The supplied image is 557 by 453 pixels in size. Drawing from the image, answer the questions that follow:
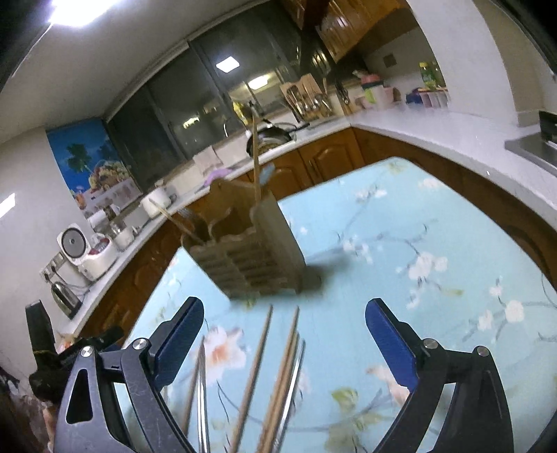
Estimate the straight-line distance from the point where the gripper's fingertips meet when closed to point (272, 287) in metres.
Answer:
0.165

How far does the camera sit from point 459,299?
15.4cm

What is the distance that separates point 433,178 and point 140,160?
7.668 feet

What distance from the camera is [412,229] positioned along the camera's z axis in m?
0.266

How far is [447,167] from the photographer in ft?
1.128

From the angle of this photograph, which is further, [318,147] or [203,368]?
[318,147]

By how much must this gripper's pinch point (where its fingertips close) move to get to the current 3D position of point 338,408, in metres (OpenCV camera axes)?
(0.048, 0.113, 0.008)

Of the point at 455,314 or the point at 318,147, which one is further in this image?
the point at 318,147

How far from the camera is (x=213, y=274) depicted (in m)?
0.308

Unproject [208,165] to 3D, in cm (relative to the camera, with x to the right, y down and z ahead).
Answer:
(-61.7, -61.2, 165.4)

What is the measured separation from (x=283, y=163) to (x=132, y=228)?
3.871ft

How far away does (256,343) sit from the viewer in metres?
0.242

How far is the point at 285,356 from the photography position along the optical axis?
8.19 inches

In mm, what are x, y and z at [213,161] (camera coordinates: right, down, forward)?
(-570, -640, 1636)

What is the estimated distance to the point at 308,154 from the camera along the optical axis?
1.119m

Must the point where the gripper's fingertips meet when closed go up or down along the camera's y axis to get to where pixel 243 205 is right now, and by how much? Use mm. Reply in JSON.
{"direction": "up", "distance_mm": 82}

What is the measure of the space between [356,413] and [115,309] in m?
1.118

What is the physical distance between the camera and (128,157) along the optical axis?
1.699 metres

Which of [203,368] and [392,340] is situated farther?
[203,368]

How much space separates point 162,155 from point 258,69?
119.3 centimetres

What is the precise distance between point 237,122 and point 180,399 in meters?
1.862

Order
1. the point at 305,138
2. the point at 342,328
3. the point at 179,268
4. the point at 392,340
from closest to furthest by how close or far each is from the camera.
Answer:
the point at 392,340
the point at 342,328
the point at 179,268
the point at 305,138

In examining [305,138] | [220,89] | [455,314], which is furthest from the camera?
[220,89]

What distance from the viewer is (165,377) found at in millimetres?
61

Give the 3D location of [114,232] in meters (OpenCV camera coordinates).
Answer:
(-1.164, -0.038, 1.147)

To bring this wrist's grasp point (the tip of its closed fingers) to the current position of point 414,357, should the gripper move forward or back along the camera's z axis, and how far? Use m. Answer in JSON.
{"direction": "back", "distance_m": 0.072}

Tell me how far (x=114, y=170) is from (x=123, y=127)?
0.490 metres
